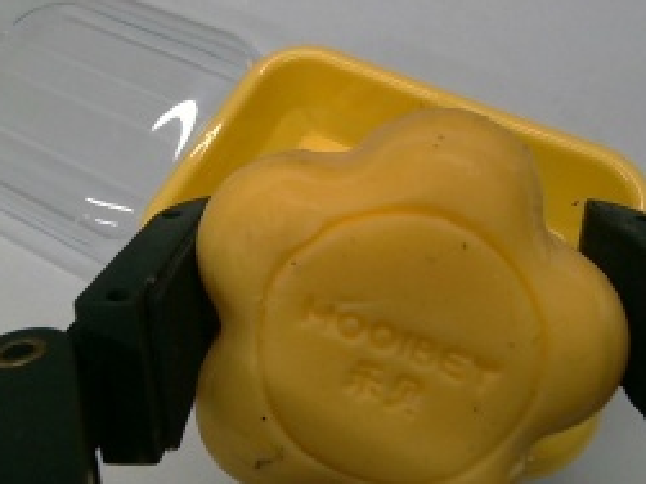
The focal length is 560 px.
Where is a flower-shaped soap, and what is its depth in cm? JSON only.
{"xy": [415, 361], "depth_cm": 7.2}
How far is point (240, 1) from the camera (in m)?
0.243
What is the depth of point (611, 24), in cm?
22.5
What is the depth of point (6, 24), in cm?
24.7
